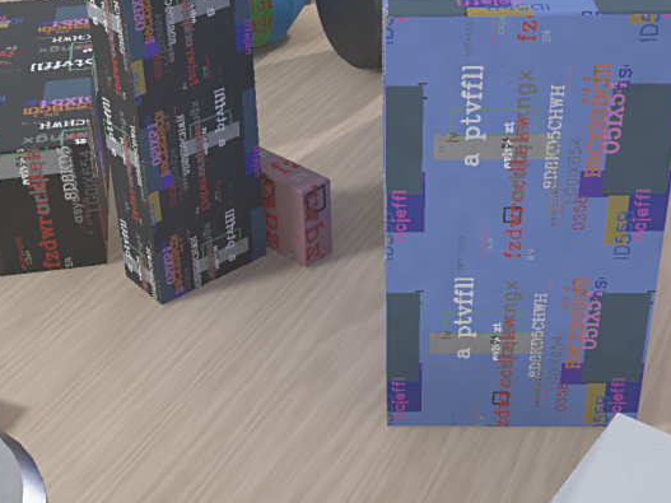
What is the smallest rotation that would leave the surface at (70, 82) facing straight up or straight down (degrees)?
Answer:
0
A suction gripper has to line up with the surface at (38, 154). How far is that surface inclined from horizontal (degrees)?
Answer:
89
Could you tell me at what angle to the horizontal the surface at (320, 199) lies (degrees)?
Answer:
90
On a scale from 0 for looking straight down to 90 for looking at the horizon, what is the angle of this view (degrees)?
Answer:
56
